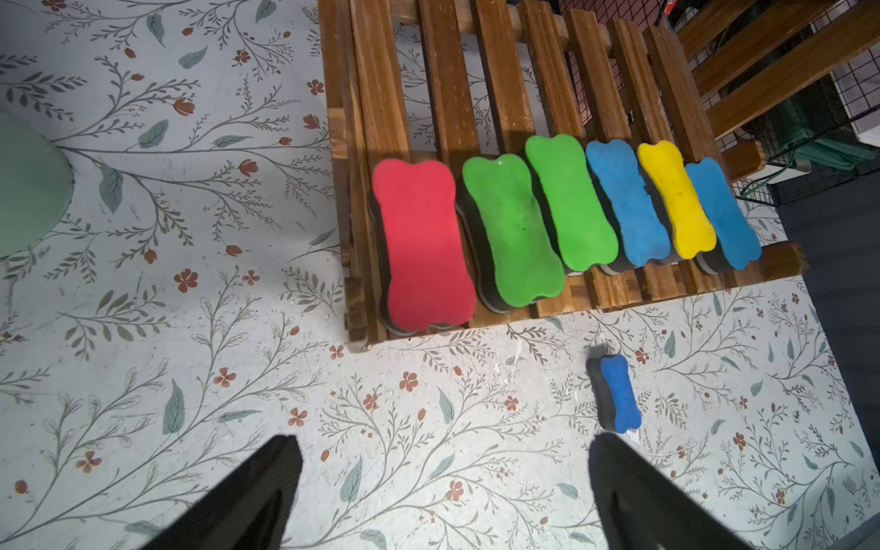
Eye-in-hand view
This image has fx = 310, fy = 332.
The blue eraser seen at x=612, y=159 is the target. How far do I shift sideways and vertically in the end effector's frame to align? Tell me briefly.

It's 0.097 metres to the right and 0.064 metres up.

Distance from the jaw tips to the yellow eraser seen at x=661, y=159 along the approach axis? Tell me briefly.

0.131 metres.

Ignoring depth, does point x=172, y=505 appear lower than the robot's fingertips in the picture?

Yep.

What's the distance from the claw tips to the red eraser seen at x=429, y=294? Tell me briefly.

That's about 0.051 metres.

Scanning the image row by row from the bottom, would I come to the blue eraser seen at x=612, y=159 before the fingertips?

Nope.

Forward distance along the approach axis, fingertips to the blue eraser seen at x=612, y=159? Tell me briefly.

Estimated 0.120 metres.

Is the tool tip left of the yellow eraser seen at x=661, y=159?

Yep

